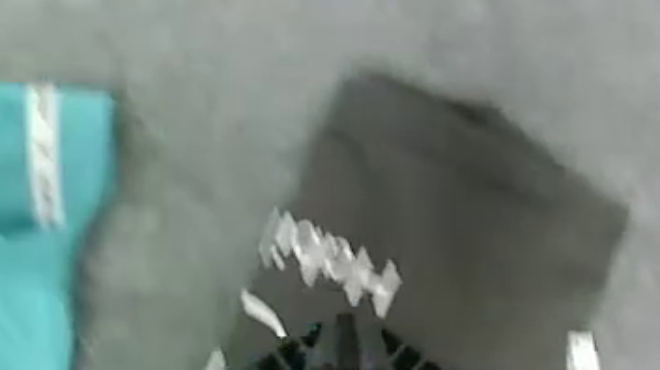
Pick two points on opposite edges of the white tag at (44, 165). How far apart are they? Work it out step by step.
Physical size: about 5.5 cm
Opposite edges: (39, 84), (48, 226)
Size in the image = sqrt((48 - 39)^2 + (226 - 84)^2) = 142 px
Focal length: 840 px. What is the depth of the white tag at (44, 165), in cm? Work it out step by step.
Distance from the camera = focal length * physical size / size in the image = 840 * 5.5 / 142 = 32.5 cm
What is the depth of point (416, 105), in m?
0.35
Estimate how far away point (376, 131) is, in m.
0.34
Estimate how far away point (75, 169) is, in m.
0.33
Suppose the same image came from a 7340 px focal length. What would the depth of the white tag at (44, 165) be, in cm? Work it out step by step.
Distance from the camera = focal length * physical size / size in the image = 7340 * 5.5 / 142 = 284.3 cm
